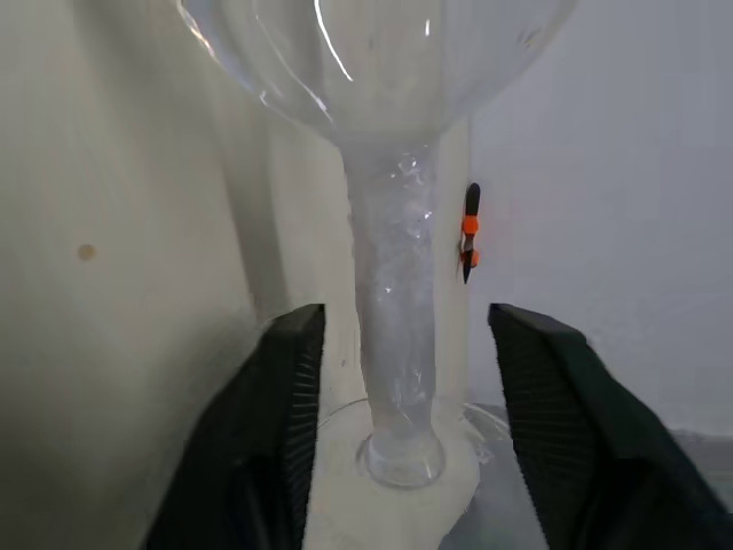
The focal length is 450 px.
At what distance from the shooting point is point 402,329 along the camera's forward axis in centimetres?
10.3

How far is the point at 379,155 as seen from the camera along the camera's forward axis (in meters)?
0.094

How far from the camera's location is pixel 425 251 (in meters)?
0.101

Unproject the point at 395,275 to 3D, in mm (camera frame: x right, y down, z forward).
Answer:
(8, 0, 98)

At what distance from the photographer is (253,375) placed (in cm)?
7.1

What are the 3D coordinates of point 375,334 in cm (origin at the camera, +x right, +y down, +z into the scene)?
(0.4, 1.3, 10.3)

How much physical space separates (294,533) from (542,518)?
41mm

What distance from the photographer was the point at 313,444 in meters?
0.076

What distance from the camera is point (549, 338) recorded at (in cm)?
7.6

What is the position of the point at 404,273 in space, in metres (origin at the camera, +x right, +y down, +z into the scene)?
(0.010, 0.000, 0.098)

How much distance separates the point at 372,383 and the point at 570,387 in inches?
2.06

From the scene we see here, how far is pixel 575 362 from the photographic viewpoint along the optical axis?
7.2cm

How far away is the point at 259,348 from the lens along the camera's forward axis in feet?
0.255

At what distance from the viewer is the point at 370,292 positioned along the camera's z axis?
0.101 metres
